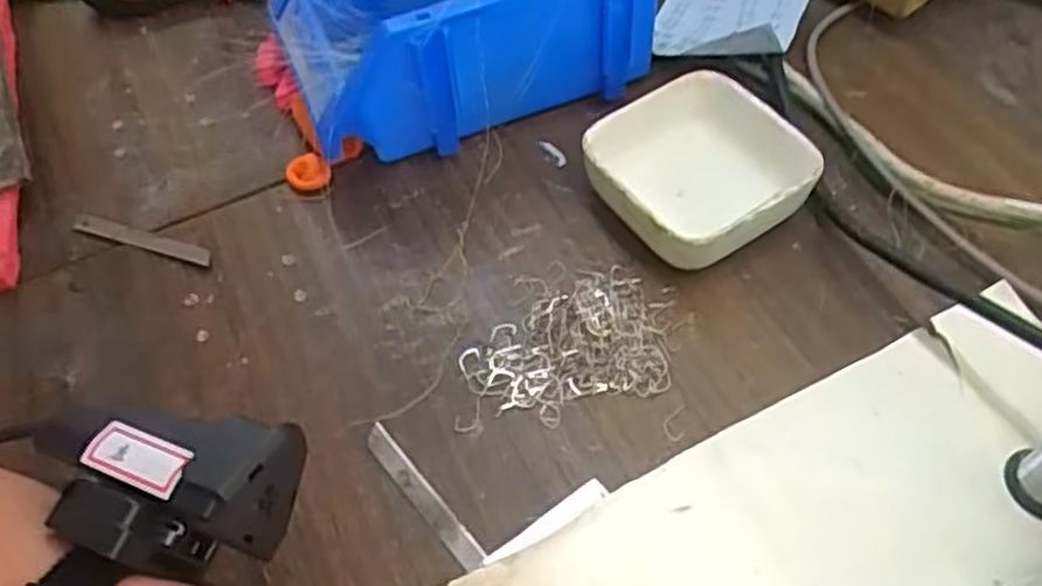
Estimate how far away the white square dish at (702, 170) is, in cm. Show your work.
Edge pixels: (623, 223), (788, 120)
Physical span ≈ 8.8 cm
Span in pixels = √((788 - 623)² + (223 - 120)²) = 195 px
Focal length ≈ 830 px
Depth = focal length × physical span / span in pixels = 830 × 8.8 / 195 = 37.5 cm
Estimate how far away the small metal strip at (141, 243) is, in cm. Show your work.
Edge pixels: (75, 221), (211, 259)
Physical span ≈ 6.6 cm
Span in pixels = √((211 - 75)² + (259 - 221)²) = 141 px
Depth = focal length × physical span / span in pixels = 830 × 6.6 / 141 = 38.9 cm
